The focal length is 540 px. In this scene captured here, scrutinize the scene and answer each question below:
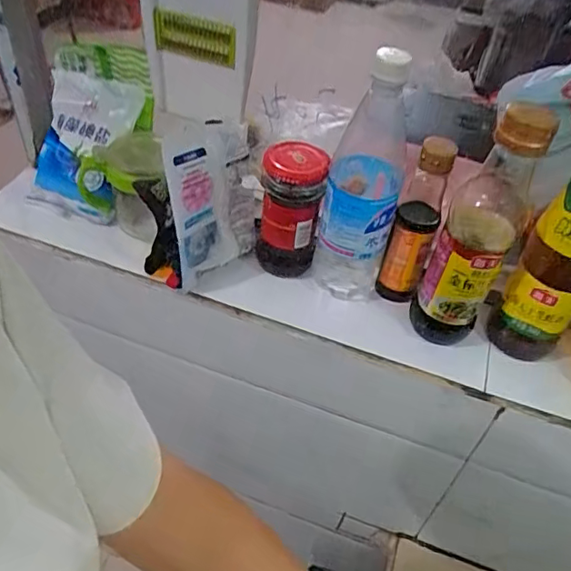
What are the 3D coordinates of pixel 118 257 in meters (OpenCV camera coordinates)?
(-0.191, -0.032, 0.619)

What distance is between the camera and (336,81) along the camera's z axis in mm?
497

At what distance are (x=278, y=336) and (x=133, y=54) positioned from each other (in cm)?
32.6

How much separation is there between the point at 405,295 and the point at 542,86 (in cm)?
24.5

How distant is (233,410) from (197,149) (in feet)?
1.10

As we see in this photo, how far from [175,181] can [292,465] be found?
1.373 feet

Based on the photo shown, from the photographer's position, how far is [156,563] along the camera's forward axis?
355 millimetres

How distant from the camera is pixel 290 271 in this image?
58.4 centimetres

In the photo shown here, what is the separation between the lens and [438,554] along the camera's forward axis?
2.415 feet

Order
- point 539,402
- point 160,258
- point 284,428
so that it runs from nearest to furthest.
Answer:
point 539,402 < point 160,258 < point 284,428

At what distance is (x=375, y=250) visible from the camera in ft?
1.75

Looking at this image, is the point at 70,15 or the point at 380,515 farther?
the point at 380,515

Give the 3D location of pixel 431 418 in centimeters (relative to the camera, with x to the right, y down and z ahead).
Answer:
(15.3, 13.9, 56.7)

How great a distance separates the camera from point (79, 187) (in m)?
0.60

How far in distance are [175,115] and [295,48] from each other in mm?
140

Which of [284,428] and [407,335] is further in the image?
[284,428]

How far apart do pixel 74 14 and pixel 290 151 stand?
0.27 m

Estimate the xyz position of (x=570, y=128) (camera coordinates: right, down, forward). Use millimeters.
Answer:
(258, -142, 491)

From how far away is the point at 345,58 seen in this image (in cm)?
45.5

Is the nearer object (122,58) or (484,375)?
(484,375)

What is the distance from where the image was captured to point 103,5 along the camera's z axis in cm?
54.5

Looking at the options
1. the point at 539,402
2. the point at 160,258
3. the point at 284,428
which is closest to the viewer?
the point at 539,402

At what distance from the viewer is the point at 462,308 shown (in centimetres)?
50.2
